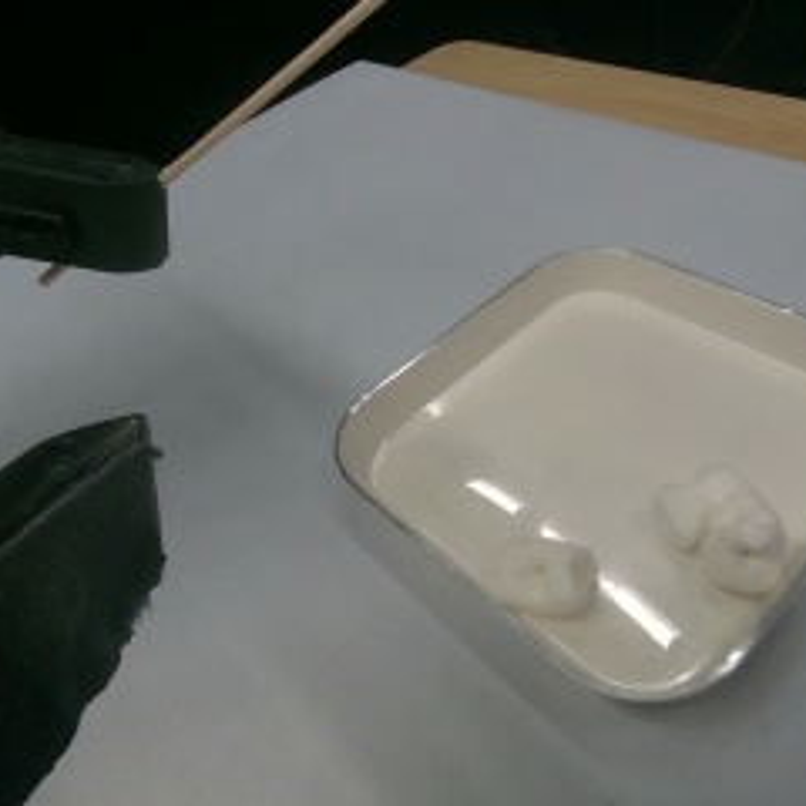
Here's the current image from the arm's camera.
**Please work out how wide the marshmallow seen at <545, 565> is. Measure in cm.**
To fit around the marshmallow seen at <545, 565>, the fingers should spread 2.7 cm.

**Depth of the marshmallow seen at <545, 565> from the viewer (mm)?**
The estimated depth of the marshmallow seen at <545, 565> from the camera is 211 mm.

